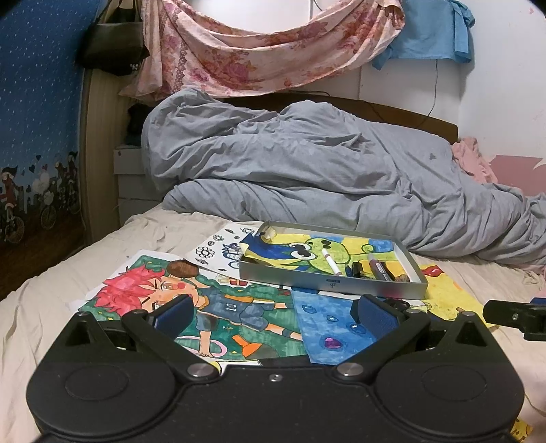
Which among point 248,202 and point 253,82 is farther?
point 253,82

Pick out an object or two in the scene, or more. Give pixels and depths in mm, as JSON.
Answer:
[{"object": "purple tube", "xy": [377, 269], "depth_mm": 477}, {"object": "shallow metal tray", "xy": [300, 278], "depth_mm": 432}, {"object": "white marker", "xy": [330, 261], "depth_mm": 521}, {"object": "rumpled grey duvet", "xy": [324, 177], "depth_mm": 686}]

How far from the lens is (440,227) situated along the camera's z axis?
58.1 centimetres

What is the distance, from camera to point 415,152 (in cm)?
79.8

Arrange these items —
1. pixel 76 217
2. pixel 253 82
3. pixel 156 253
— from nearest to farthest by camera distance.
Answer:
pixel 156 253
pixel 76 217
pixel 253 82

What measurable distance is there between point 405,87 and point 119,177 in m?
1.705

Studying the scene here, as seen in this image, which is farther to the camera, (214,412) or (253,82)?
(253,82)

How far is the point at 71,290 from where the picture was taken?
0.320 meters

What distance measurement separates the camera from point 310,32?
3.246 feet

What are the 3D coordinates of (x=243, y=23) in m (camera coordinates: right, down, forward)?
(-0.212, -1.345, 1.196)

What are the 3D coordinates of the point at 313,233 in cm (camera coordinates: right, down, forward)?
(9.5, -0.4, 66.6)

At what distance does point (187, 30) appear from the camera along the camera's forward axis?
0.944 metres

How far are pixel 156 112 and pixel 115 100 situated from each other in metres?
0.450

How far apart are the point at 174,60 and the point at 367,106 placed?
1.094 m

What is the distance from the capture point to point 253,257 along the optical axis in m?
0.432

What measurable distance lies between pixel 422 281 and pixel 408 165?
49.8 centimetres

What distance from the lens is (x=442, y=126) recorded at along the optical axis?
1.220 metres

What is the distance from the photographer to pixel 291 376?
0.058 metres
